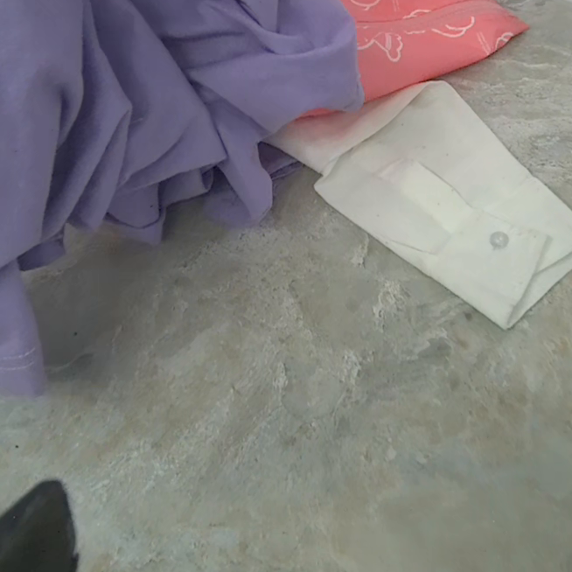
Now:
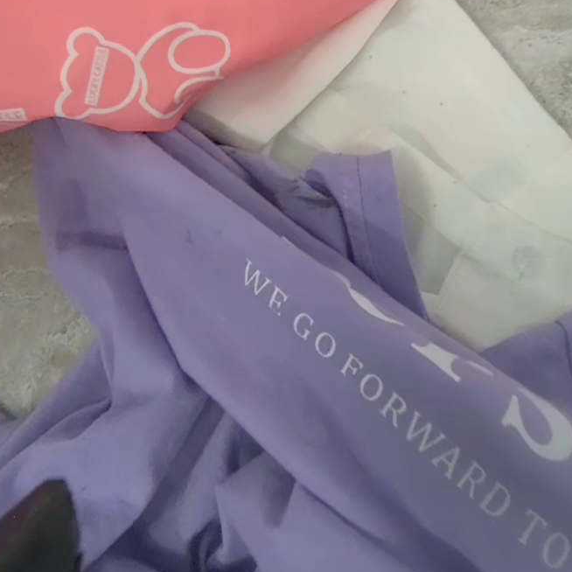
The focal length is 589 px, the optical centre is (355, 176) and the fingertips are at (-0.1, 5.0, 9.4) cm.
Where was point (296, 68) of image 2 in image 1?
[351, 125]
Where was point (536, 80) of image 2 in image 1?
[512, 146]
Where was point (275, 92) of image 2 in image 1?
[337, 135]
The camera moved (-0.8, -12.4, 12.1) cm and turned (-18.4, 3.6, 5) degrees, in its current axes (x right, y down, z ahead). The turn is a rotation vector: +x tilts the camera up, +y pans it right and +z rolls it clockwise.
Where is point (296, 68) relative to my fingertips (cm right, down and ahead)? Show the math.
Same point in image 1: (351, 125)
Lens distortion: small
Without the rotation = (351, 125) rotated by (18.4, -3.6, -5) degrees = (298, -76)
Shift in y = -76 − 68 = -144 px
Pixels from centre = -76 − 176 = -252 px
Depth = (focal length × move down − pixels from centre × move ahead) ÷ shift = (589 × (-12.4) − (-252) × 12.1) ÷ (-144) = (-7303.6 − (-3049.2)) ÷ (-144) = -4254.4 ÷ (-144) = 29.5 cm
Right of the camera ≈ -2.9 cm
Down from the camera ≈ -5.1 cm
Offset = (right, down, depth) − fingertips = (-2.9, -5.1, 29.5) − (-0.1, 5.0, 9.4) = (-2.8, -10.1, 20.1) cm
Would closing now pinch that exact spot? no
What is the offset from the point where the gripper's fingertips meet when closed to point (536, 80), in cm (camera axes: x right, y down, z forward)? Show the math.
Same point in image 1: (512, 146)
Lens distortion: small
Without the rotation = (512, 146) rotated by (18.4, -3.6, -5) degrees = (471, -65)
Shift in y = -65 − 80 = -145 px
Pixels from centre = -65 − 176 = -241 px
Depth = (focal length × move down − pixels from centre × move ahead) ÷ shift = (589 × (-12.4) − (-241) × 12.1) ÷ (-145) = (-7303.6 − (-2916.1)) ÷ (-145) = -4387.5 ÷ (-145) = 30.3 cm
Right of the camera ≈ 9.3 cm
Down from the camera ≈ -4.6 cm
Offset = (right, down, depth) − fingertips = (9.3, -4.6, 30.3) − (-0.1, 5.0, 9.4) = (9.4, -9.6, 20.9) cm
Would closing now pinch that exact spot? no
